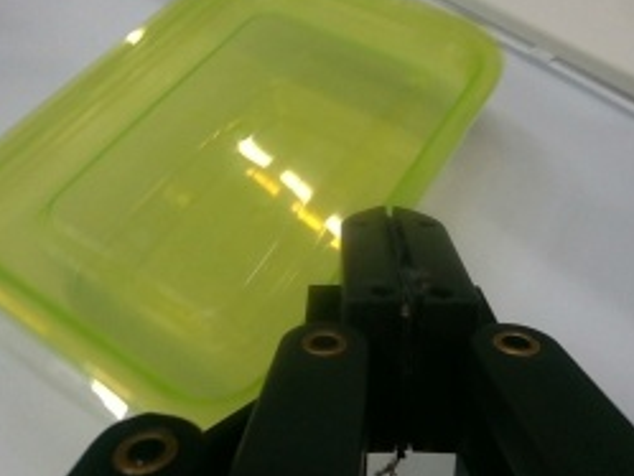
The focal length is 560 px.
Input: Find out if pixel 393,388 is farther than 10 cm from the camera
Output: no
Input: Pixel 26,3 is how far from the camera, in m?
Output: 0.275 m
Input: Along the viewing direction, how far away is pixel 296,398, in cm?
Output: 6.3 cm
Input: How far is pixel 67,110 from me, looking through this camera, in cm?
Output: 21.3 cm
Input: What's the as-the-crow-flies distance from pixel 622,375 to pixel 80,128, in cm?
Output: 20.9 cm
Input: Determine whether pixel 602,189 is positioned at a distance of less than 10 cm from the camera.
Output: no
